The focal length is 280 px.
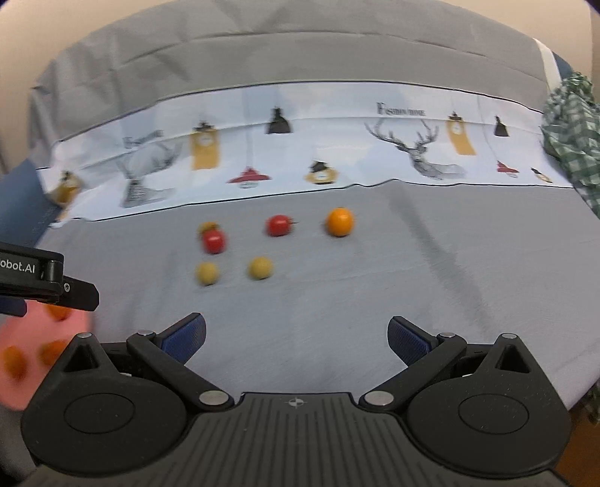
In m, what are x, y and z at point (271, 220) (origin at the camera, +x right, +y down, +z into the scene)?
(-0.035, -0.042, 0.382)

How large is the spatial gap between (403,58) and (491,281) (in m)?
0.551

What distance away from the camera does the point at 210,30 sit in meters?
0.438

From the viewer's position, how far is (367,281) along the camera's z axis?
311 millimetres

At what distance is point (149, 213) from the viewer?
458mm

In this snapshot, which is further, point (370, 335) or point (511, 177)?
point (511, 177)

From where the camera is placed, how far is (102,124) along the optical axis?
485mm

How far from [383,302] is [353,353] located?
2.71 inches

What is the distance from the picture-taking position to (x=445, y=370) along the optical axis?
0.068m

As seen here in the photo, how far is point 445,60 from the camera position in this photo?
0.521m

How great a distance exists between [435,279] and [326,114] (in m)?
0.450

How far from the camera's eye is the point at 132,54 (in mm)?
425

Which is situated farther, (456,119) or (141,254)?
(456,119)

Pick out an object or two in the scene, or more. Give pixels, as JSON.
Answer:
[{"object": "green checked cloth", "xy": [570, 131]}, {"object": "plate", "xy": [23, 337]}]

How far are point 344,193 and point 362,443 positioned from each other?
17.27 inches

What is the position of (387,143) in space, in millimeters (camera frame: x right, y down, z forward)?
(200, -239, 570)

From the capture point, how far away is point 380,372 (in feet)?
0.736

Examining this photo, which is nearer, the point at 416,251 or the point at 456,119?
the point at 416,251
